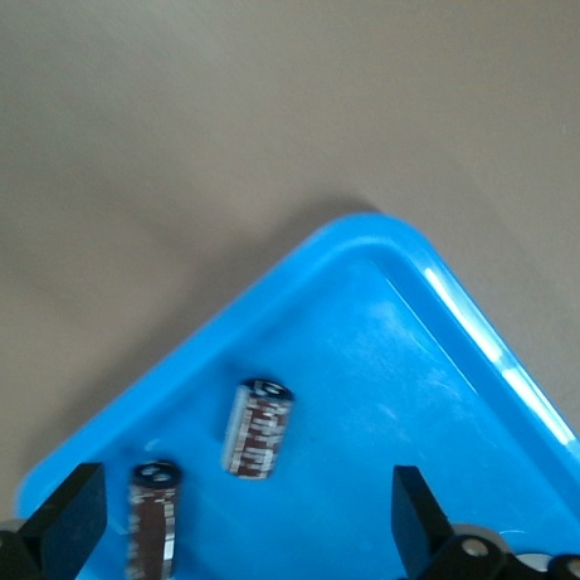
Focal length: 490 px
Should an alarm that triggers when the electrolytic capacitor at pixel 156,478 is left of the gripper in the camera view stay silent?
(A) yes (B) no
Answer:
(B) no
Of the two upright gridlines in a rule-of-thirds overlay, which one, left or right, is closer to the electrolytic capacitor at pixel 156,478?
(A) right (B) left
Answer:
(B) left
